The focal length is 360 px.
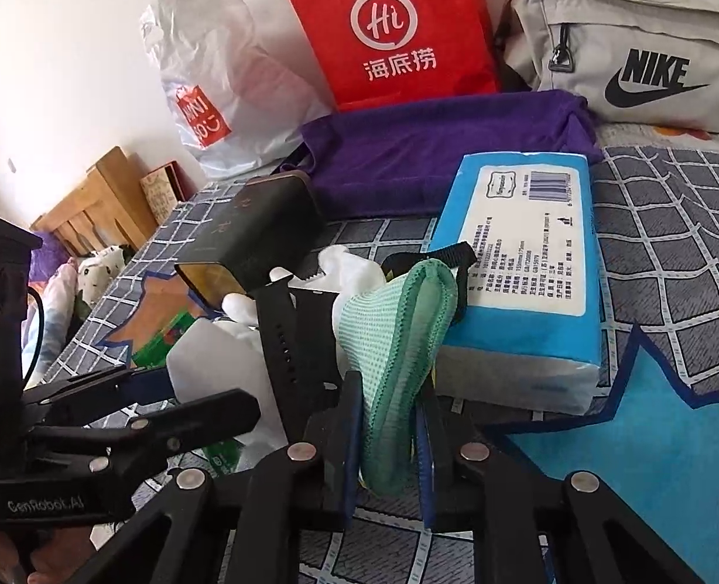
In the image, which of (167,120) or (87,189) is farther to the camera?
(87,189)

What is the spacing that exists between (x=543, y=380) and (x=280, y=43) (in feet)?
2.08

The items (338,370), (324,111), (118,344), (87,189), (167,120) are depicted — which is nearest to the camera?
(338,370)

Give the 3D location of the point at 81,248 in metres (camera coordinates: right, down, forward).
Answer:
(-1.299, -0.195, 1.301)

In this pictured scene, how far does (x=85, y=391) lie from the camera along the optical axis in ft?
0.46

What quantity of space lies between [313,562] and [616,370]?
18.4 centimetres

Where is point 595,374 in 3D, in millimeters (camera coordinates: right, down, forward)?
(91, 33, 116)

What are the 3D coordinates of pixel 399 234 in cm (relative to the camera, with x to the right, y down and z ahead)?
(3.2, -4.6, 28.9)

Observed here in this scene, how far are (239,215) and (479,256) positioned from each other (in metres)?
0.20

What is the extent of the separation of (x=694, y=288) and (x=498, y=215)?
141mm

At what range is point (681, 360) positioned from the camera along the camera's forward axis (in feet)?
0.44

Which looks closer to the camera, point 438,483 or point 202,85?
point 438,483

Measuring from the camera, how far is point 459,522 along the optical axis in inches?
2.52

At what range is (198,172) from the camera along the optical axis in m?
0.82

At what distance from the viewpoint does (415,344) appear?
99mm

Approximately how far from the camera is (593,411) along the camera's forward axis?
0.466 ft

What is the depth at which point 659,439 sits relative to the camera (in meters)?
0.11

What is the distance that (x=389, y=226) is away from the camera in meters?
0.30

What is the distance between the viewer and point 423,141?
0.39m

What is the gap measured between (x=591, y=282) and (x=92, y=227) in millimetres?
1521

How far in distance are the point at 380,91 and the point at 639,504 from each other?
0.50 metres

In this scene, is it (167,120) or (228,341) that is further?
(167,120)

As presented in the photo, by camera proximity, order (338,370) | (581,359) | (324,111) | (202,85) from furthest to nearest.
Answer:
1. (324,111)
2. (202,85)
3. (338,370)
4. (581,359)
